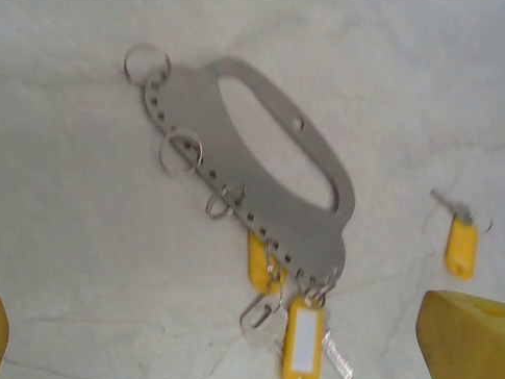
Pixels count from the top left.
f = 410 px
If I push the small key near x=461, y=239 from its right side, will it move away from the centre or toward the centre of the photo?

toward the centre

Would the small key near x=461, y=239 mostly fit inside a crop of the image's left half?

no

